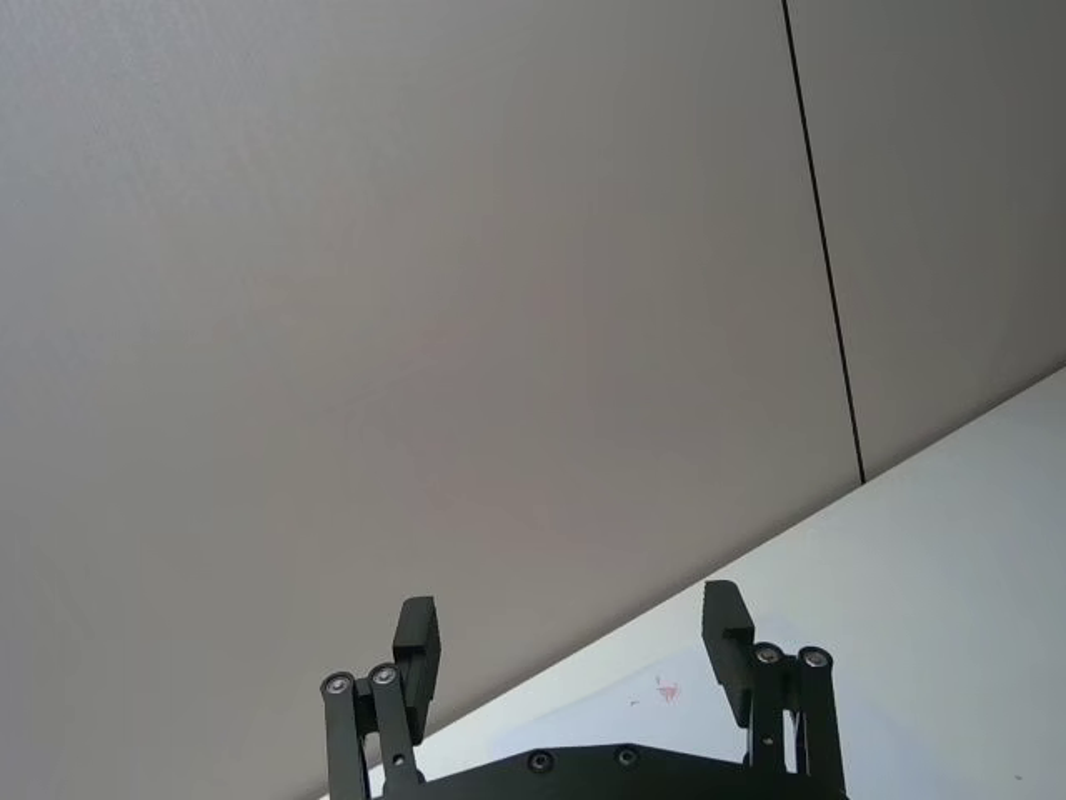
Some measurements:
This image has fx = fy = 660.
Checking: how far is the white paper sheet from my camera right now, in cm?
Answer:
35.0 centimeters
